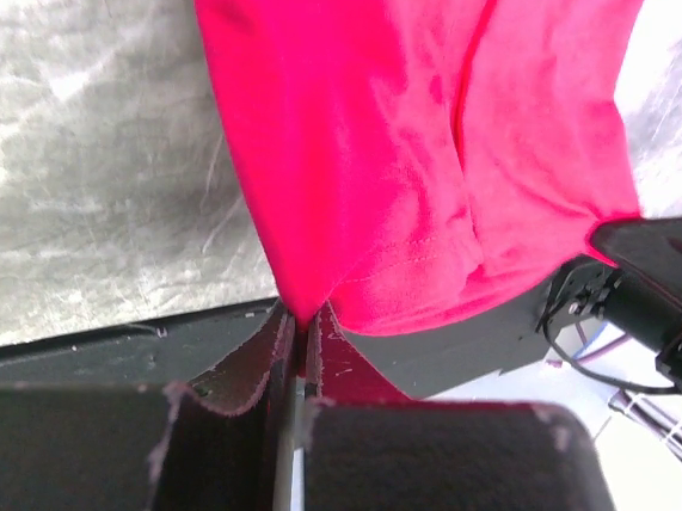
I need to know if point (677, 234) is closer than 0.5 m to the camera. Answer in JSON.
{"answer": true}
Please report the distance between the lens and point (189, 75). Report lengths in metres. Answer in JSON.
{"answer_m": 0.150}
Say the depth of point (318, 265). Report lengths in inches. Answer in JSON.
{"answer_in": 5.9}
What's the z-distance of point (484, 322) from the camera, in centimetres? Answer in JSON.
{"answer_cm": 34.4}
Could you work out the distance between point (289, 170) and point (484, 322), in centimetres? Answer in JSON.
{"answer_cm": 23.7}
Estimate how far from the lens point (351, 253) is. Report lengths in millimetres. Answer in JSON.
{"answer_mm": 174}
